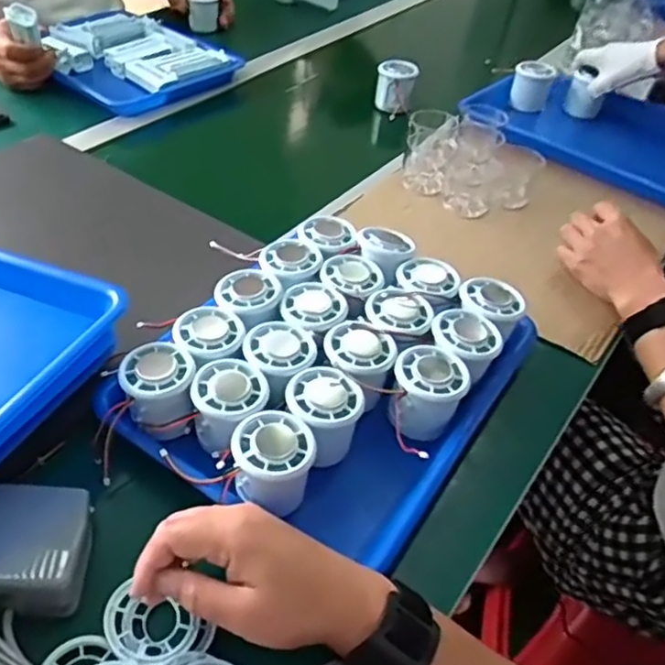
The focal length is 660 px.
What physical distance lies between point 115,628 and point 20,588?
62 mm

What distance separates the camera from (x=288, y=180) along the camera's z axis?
2.081 meters

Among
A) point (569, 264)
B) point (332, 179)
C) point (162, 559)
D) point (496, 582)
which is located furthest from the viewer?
point (332, 179)

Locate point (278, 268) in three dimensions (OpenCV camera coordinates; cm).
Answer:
(-4.9, -5.7, 58.8)

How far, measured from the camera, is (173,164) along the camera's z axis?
198.6cm

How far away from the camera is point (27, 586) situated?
374mm

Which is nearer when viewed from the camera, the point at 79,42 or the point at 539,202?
the point at 539,202

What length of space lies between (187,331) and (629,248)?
0.419 m

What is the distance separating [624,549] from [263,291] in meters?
0.504

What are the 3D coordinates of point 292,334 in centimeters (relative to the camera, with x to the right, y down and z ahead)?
(-3.3, 0.2, 52.7)

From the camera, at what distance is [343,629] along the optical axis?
1.186ft

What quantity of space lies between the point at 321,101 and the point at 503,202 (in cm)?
137.5

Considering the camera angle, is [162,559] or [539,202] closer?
[162,559]

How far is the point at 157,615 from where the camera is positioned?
15.81 inches

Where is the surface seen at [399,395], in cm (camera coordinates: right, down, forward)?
(5.0, 4.8, 51.4)

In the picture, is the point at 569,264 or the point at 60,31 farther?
the point at 60,31

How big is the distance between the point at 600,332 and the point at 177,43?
781 mm

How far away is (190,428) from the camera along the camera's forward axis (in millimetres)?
502

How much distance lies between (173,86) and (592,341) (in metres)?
0.662

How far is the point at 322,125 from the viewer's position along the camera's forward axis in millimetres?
2056

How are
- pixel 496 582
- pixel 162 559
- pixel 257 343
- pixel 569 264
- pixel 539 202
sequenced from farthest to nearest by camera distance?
pixel 496 582
pixel 539 202
pixel 569 264
pixel 257 343
pixel 162 559

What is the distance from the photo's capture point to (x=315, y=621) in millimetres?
359

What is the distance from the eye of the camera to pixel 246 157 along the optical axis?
2010mm
